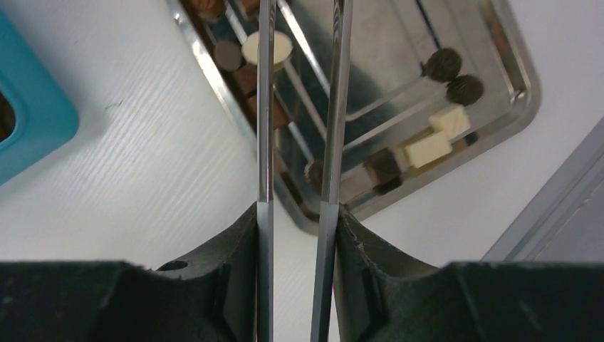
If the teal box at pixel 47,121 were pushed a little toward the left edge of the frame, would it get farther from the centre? Yes.
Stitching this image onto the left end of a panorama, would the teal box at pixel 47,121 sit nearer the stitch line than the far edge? No.
